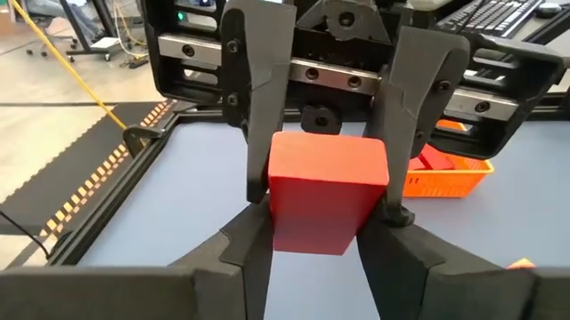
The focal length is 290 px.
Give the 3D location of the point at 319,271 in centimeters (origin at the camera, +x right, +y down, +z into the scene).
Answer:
(3.5, 11.9, 31.6)

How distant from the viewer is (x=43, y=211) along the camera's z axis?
168.5cm

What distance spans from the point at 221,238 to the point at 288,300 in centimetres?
25.3

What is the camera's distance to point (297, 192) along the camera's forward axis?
85mm

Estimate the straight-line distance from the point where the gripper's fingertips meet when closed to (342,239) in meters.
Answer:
0.014

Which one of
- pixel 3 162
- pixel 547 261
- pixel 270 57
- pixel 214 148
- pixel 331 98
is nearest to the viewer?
pixel 270 57

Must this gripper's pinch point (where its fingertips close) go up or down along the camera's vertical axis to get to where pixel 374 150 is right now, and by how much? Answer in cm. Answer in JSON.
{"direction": "up", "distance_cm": 2.3}

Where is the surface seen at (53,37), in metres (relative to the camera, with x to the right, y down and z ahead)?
(-3.482, -1.869, 4.256)

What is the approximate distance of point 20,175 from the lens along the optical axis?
6.535 ft

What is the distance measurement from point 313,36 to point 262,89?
0.046 m

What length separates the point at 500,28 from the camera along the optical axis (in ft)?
2.104

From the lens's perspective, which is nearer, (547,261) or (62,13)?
(547,261)

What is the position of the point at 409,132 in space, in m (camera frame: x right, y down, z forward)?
(0.047, -0.012, 0.110)

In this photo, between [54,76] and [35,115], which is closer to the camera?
[35,115]

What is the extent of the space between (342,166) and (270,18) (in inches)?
2.79

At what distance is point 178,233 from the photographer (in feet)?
1.221

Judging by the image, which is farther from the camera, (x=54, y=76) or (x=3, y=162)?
(x=54, y=76)

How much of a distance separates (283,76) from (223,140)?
1.440 ft

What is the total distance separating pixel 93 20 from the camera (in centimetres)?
414.1

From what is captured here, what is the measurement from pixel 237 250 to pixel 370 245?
0.043m

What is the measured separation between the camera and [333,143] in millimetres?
85

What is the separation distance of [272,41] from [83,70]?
4.528 m

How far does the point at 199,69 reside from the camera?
0.479 ft

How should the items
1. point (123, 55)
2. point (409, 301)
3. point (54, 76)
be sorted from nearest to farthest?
point (409, 301), point (54, 76), point (123, 55)

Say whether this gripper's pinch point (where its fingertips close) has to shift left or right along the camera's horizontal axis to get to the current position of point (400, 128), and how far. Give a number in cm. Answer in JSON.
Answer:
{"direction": "right", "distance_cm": 3.3}

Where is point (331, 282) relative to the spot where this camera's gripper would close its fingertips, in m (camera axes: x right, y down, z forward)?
(0.037, 0.108, 0.196)

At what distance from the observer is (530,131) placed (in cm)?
48.8
